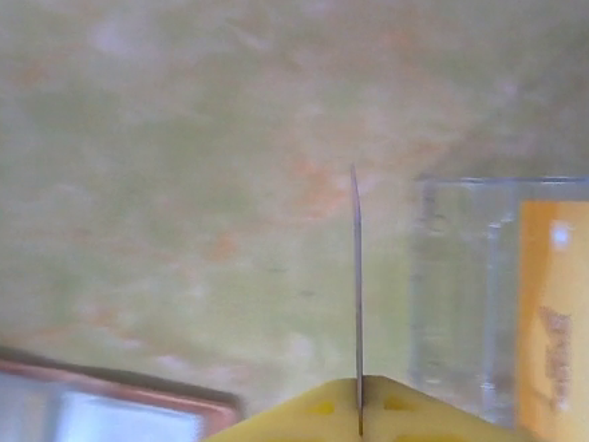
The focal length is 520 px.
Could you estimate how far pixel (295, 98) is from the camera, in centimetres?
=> About 22.6 centimetres.
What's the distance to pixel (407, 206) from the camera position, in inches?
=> About 8.6 inches.
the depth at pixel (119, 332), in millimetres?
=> About 248 millimetres.
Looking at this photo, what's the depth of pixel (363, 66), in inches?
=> About 8.6 inches.
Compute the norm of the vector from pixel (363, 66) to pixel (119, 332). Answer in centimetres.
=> About 16.2 centimetres.
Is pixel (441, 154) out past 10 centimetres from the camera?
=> Yes.
